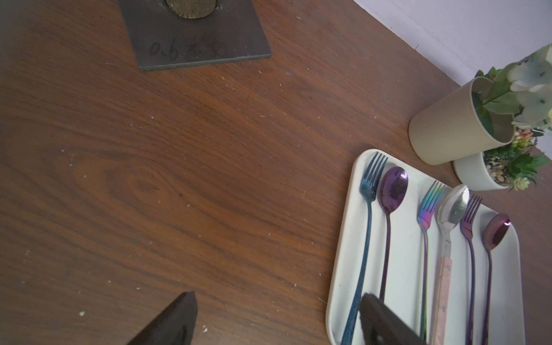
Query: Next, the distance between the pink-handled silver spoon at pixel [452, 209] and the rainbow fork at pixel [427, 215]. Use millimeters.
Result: 32 millimeters
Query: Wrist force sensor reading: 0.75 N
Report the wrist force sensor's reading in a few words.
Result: 0.75 N
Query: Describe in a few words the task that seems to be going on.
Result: Arranging forks and spoons
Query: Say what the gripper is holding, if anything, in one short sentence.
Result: The gripper isn't holding anything.
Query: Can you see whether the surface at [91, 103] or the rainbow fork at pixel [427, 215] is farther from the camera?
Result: The rainbow fork at pixel [427, 215]
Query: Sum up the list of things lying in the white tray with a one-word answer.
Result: Cutlery
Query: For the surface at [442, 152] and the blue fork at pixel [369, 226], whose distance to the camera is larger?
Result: The surface at [442, 152]
